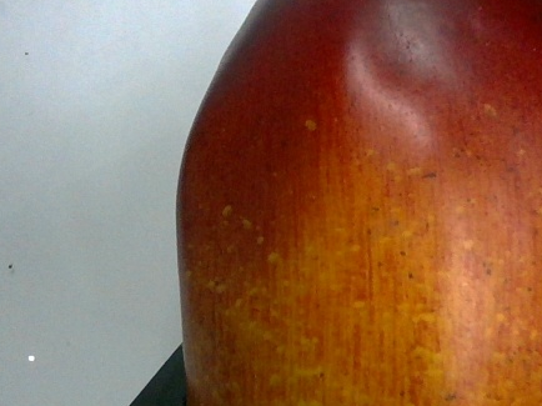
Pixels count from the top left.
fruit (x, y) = x=394, y=230
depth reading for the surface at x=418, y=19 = 6.3 cm
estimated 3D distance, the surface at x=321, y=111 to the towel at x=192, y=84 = can't see any towel
